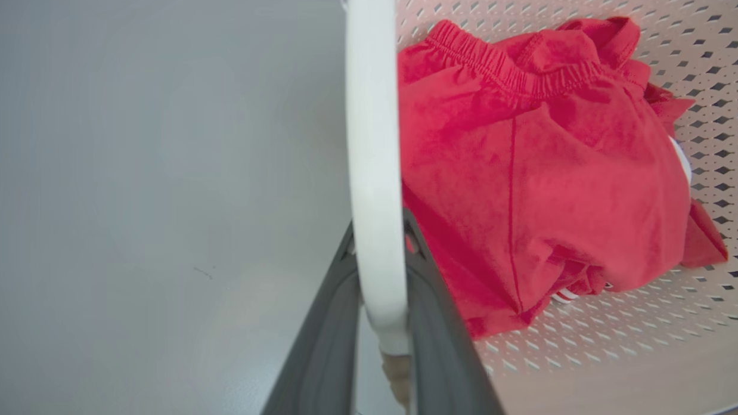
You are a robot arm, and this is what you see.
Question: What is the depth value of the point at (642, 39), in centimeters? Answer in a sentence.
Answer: In camera coordinates, the point at (642, 39) has a depth of 18.0 cm.

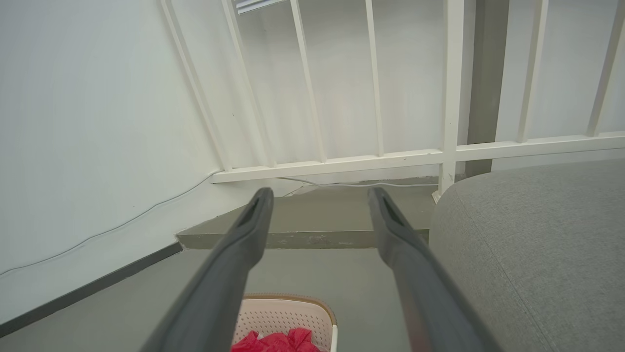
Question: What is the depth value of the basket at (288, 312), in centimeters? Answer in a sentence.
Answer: In camera coordinates, the basket at (288, 312) has a depth of 50.5 cm.

